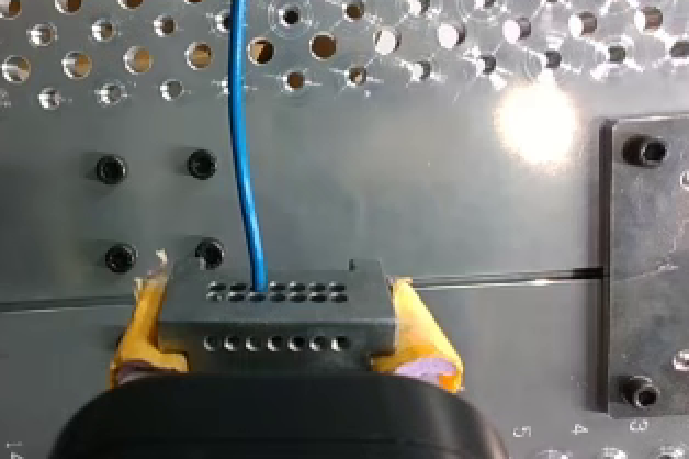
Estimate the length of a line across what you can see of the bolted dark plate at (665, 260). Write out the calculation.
Actual size ≈ 9.9 cm
Opposite edges: (668, 117), (668, 413)
Size in pixels = 413 - 117 = 296 px
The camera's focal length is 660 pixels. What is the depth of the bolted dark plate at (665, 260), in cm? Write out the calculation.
Distance = focal length · actual size / size in pixels = 660 · 9.9 / 296 = 22.1 cm
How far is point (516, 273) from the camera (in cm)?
22.1
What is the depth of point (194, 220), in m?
0.22
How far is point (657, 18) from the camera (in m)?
0.20
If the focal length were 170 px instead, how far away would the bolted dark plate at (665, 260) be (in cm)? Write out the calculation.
Distance = focal length · actual size / size in pixels = 170 · 9.9 / 296 = 5.7 cm
